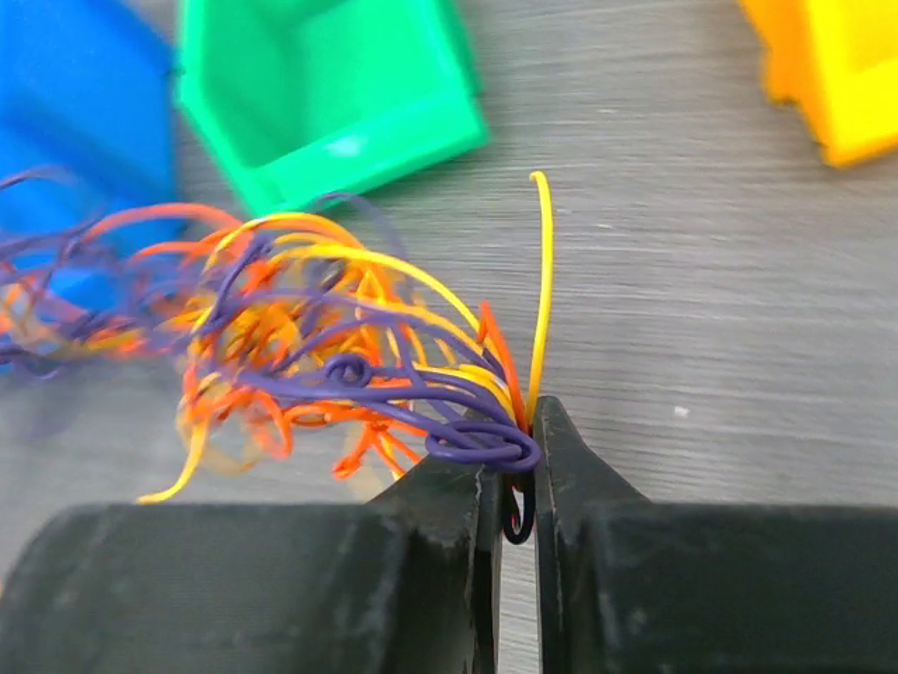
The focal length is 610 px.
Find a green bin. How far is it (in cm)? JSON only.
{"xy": [329, 84], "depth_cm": 35.3}
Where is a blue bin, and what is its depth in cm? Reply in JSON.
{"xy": [51, 66], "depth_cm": 29.3}
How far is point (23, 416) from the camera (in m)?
0.333
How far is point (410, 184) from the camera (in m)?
0.314
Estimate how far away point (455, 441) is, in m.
0.108
